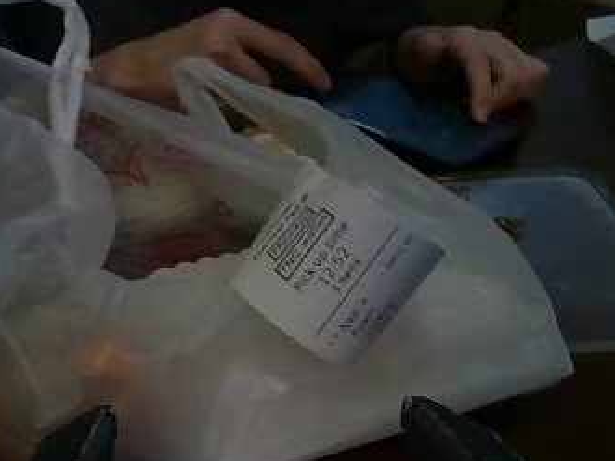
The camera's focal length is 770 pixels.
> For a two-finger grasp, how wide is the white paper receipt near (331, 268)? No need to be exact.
6 cm
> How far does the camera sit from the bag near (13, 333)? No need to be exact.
26 cm
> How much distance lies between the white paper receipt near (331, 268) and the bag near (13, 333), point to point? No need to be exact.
11 cm
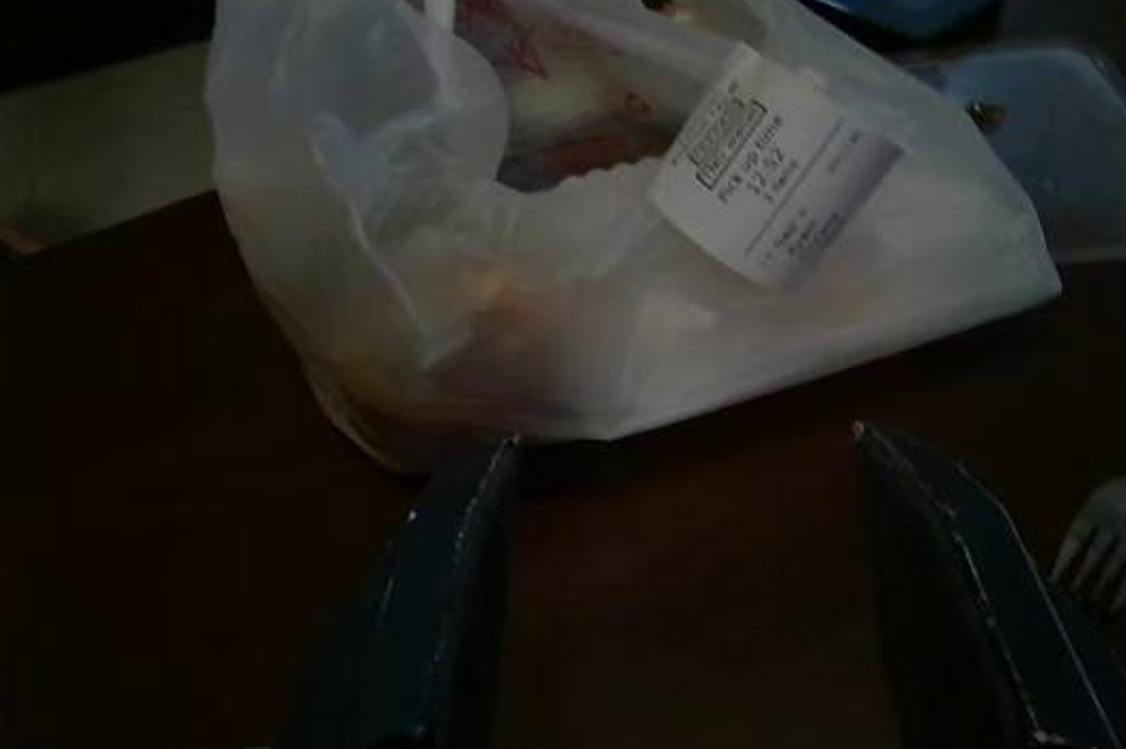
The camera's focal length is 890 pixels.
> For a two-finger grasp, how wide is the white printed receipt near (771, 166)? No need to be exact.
5 cm
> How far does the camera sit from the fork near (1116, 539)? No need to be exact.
25 cm
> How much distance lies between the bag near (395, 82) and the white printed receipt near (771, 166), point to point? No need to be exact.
12 cm
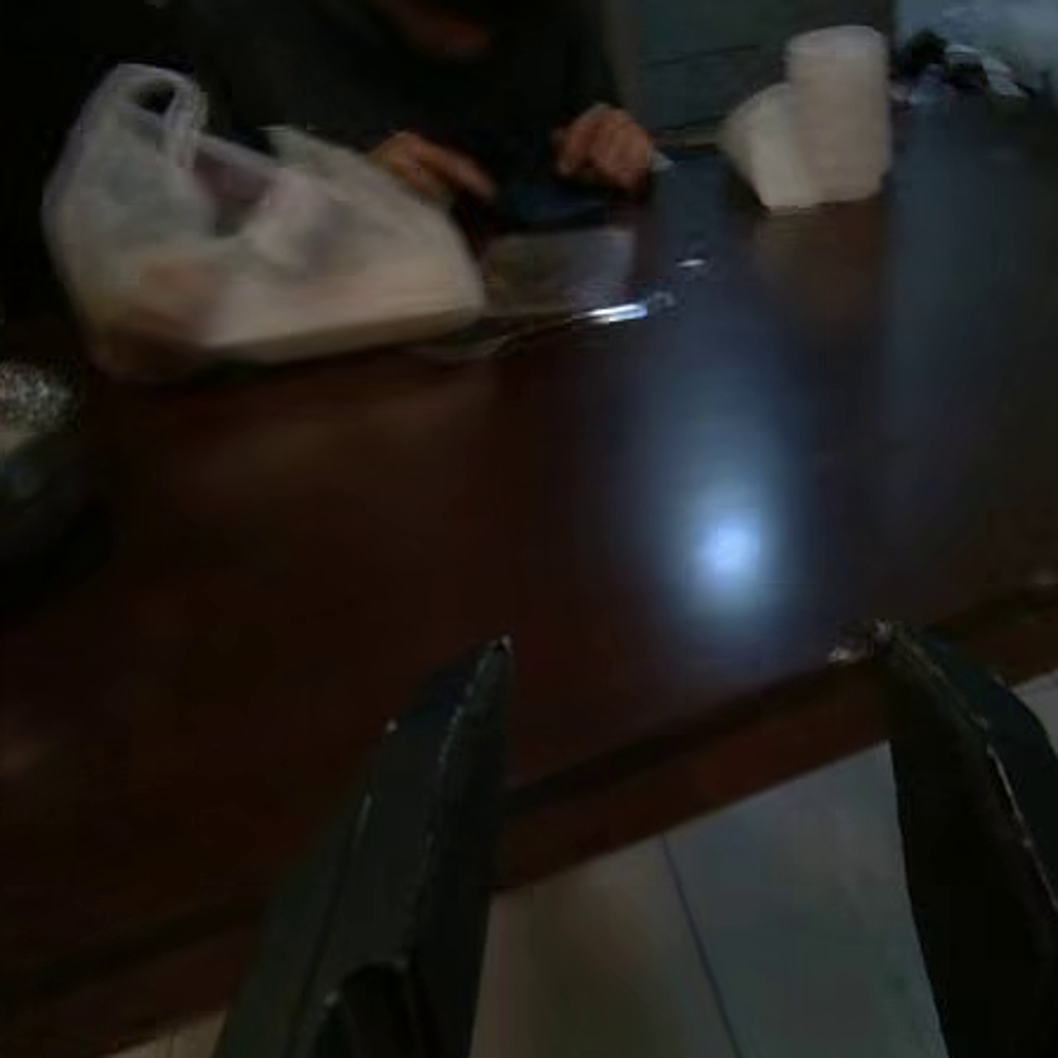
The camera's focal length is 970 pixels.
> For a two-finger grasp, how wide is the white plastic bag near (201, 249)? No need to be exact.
25 cm
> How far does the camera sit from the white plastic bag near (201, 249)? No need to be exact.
58 cm
